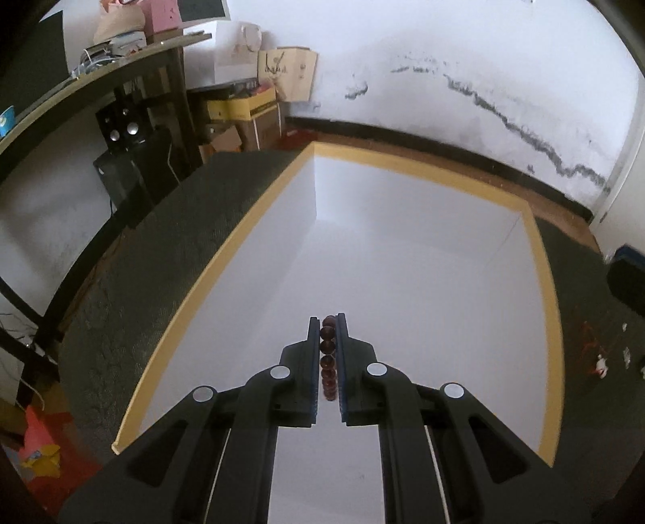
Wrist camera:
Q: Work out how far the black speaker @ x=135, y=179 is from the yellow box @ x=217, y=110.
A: About 56.0 cm.
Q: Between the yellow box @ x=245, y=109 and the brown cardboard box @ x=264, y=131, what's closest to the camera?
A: Pretty sure it's the yellow box.
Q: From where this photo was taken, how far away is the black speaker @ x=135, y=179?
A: I'd say 68.9 cm.
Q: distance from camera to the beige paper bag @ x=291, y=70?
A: The beige paper bag @ x=291, y=70 sits about 105.1 cm away.
